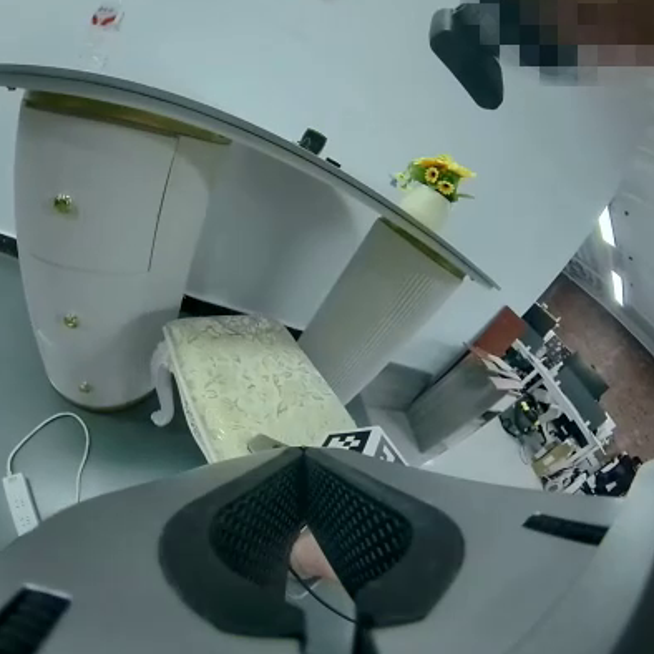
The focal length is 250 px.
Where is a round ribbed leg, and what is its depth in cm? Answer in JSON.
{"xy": [395, 284], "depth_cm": 56.6}
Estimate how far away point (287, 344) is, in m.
0.521
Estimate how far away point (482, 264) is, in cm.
109.6
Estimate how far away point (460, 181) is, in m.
0.458
